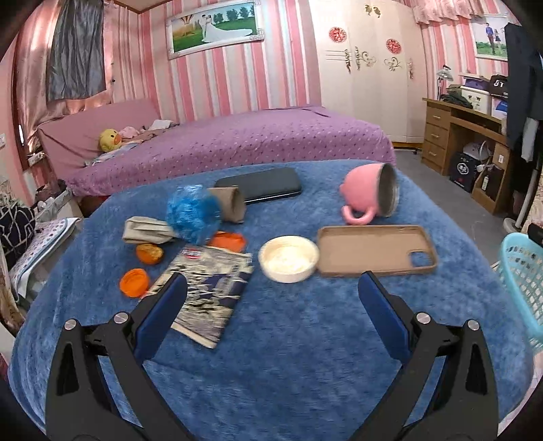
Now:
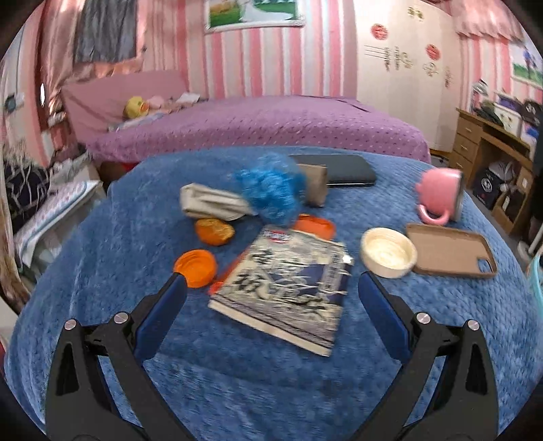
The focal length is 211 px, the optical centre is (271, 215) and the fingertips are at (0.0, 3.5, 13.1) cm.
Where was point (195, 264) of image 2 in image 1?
[135, 280]
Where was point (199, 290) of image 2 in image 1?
[135, 298]
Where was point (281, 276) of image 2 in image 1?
[189, 285]
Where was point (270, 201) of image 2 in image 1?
[184, 225]
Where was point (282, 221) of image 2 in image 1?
[195, 240]
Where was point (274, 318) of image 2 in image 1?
[175, 316]
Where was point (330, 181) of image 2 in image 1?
[251, 198]
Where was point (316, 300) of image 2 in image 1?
[209, 302]
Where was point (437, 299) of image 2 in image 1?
[344, 301]
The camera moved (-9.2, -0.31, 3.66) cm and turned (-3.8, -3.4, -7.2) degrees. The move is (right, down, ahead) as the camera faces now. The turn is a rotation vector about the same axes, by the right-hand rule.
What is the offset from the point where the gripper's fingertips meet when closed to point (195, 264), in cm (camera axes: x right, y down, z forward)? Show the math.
Same point in image 1: (135, 280)
Lens distortion: too large to triangulate
Estimated depth ≈ 18.8 cm
Right of the camera ≈ -7.2 cm
Down from the camera ≈ 4.7 cm
From the fingertips = (right, down, depth) - fingertips = (-7.2, 4.7, 18.8) - (0.0, 3.5, 13.1) = (-7.2, 1.2, 5.7) cm
Between the fingers? no
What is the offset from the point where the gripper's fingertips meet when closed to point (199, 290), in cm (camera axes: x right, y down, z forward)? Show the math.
Same point in image 1: (135, 298)
Lens distortion: too large to triangulate
Estimated depth ≈ 17.3 cm
Right of the camera ≈ -6.5 cm
Down from the camera ≈ 6.7 cm
From the fingertips = (right, down, depth) - fingertips = (-6.5, 6.7, 17.3) - (0.0, 3.5, 13.1) = (-6.5, 3.2, 4.2) cm
Between the fingers? no
